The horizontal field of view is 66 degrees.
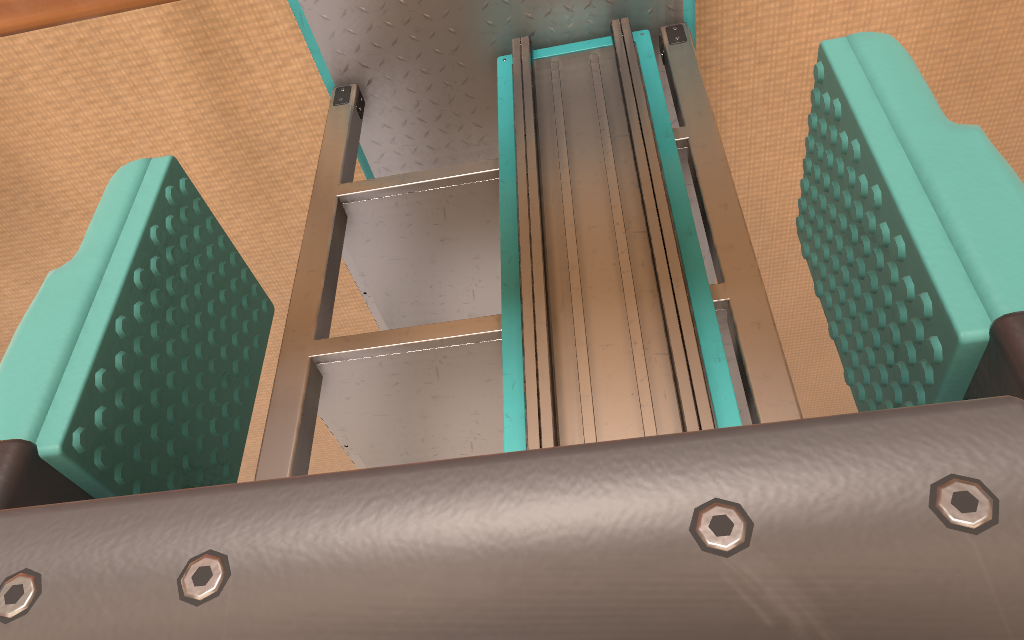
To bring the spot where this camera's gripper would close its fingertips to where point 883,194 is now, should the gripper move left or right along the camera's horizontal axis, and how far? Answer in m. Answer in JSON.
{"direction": "right", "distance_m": 0.044}

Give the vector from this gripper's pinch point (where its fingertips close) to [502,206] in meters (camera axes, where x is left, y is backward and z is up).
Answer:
(0.010, -0.828, 0.116)

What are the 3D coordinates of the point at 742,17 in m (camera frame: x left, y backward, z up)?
(-0.371, -1.281, 0.486)

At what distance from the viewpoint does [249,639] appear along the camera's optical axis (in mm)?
63

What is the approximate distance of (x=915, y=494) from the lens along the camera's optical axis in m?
0.060

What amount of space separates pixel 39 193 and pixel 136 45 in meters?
0.435

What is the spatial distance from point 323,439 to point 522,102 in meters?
1.502

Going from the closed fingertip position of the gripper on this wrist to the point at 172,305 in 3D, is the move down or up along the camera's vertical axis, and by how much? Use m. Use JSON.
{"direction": "down", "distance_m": 0.018}

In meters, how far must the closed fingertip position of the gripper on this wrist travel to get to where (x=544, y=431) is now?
0.601

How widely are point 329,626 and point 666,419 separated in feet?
2.292

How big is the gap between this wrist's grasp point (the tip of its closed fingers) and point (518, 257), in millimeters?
772

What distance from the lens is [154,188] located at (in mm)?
117

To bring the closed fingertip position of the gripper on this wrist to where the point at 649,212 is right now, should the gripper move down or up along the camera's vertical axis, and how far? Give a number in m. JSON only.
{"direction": "up", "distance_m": 0.096}

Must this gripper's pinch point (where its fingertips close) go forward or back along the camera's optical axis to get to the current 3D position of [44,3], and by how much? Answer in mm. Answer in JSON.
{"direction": "forward", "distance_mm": 264}

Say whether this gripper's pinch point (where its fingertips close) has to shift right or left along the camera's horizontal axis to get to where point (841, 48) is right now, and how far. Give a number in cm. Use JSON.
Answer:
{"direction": "right", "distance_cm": 4.5}

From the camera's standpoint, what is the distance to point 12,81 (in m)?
1.343

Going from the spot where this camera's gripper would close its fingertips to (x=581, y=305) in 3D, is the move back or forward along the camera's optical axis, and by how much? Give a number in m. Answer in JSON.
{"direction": "forward", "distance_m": 0.710}

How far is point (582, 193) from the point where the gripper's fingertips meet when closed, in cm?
83.4

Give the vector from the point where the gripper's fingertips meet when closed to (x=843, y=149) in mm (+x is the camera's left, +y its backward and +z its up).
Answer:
(-44, 27, 1)

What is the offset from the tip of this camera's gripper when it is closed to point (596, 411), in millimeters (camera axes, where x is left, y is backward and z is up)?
(-82, -630, -108)
